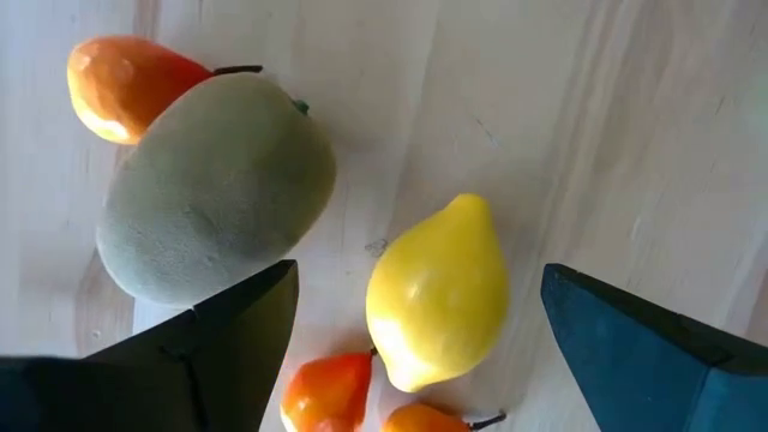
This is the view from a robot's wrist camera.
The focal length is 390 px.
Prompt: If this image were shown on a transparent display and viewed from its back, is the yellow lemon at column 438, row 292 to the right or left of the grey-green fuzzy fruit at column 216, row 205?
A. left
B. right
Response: A

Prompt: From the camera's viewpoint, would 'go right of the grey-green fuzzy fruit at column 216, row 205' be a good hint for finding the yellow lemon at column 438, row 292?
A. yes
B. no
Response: A

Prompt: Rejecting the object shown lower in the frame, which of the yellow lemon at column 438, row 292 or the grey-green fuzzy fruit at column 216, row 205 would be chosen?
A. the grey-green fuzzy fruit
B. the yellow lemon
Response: A

